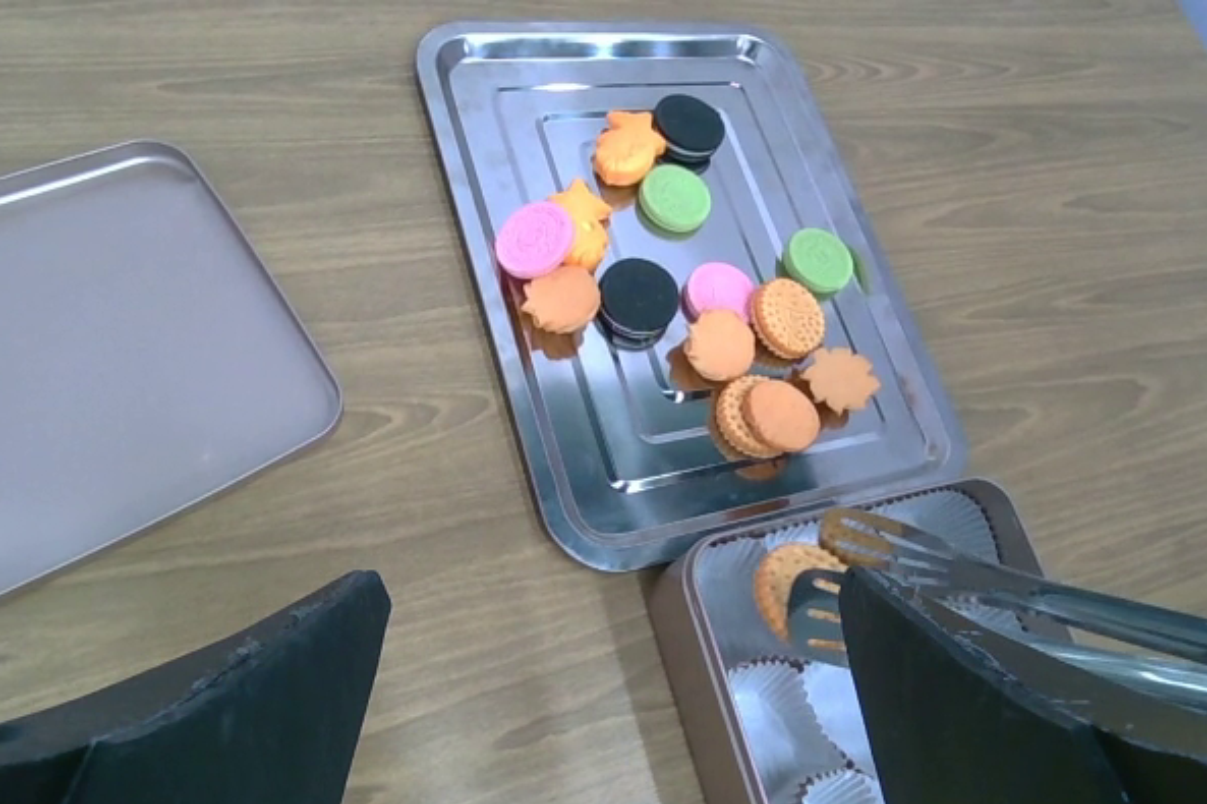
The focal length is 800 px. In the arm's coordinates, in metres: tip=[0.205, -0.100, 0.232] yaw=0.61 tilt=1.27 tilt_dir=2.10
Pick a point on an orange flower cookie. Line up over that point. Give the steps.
Orange flower cookie: at (627, 147)
Where the gripper would land: (490, 717)
Gap right in the picture ≈ 0.059 m
Gap up in the picture ≈ 0.326 m
Picture right, in the arm's axes = (cos(yaw), sin(yaw)) = (cos(0.61), sin(0.61)) = (0.820, 0.573)
Picture up, in the arm's axes = (-sin(yaw), cos(yaw)) = (-0.573, 0.820)
Move = gap right × picture right + gap up × picture up = 0.059 × (0.820, 0.573) + 0.326 × (-0.573, 0.820) = (-0.138, 0.301) m
Target = tip + move = (0.205, -0.100) + (-0.138, 0.301) = (0.067, 0.201) m
Distance to move = √((-0.138)² + 0.301²) = 0.331 m
Already lined up (within 0.02 m)? 0.331 ≥ 0.02, so no
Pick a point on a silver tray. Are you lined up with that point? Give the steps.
Silver tray: at (634, 479)
Where the gripper would land: (490, 717)
Gap right in the picture ≈ 0.067 m
Gap up in the picture ≈ 0.122 m
Picture right, in the arm's axes = (cos(yaw), sin(yaw)) = (cos(0.61), sin(0.61)) = (0.820, 0.573)
Picture up, in the arm's axes = (-sin(yaw), cos(yaw)) = (-0.573, 0.820)
Move = gap right × picture right + gap up × picture up = 0.067 × (0.820, 0.573) + 0.122 × (-0.573, 0.820) = (-0.015, 0.138) m
Target = tip + move = (0.205, -0.100) + (-0.015, 0.138) = (0.190, 0.038) m
Distance to move = √((-0.015)² + 0.138²) = 0.139 m
Lined up (within 0.02 m)? 0.139 ≥ 0.02, so no
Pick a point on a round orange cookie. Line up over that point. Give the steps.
Round orange cookie: at (786, 310)
Where the gripper would land: (490, 717)
Gap right in the picture ≈ 0.153 m
Gap up in the picture ≈ 0.228 m
Picture right, in the arm's axes = (cos(yaw), sin(yaw)) = (cos(0.61), sin(0.61)) = (0.820, 0.573)
Picture up, in the arm's axes = (-sin(yaw), cos(yaw)) = (-0.573, 0.820)
Move = gap right × picture right + gap up × picture up = 0.153 × (0.820, 0.573) + 0.228 × (-0.573, 0.820) = (-0.005, 0.275) m
Target = tip + move = (0.205, -0.100) + (-0.005, 0.275) = (0.200, 0.175) m
Distance to move = √((-0.005)² + 0.275²) = 0.275 m
Already lined up (within 0.02 m)? 0.275 ≥ 0.02, so no
